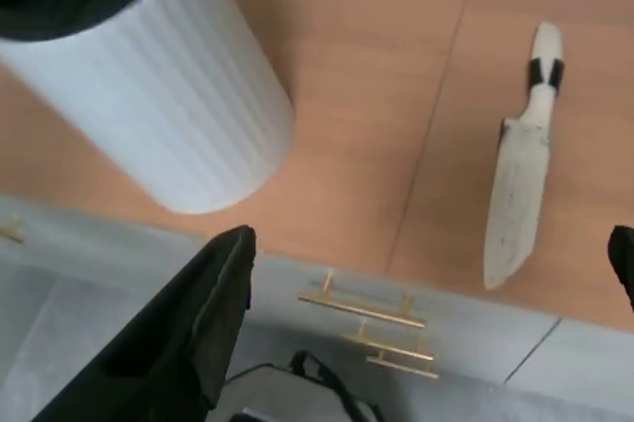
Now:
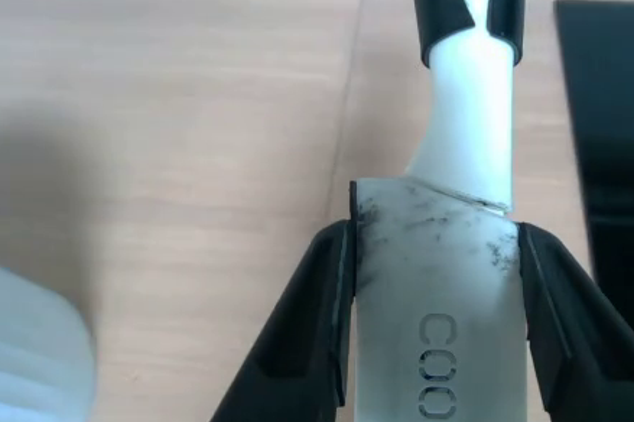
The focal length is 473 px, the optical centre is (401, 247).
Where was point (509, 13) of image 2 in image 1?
moved
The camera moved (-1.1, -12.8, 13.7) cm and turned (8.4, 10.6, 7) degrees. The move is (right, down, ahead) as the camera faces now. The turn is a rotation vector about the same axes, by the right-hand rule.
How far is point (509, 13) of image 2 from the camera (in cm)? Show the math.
Match in image 1: it moved, so can't triangulate
Depth ≈ 14.1 cm
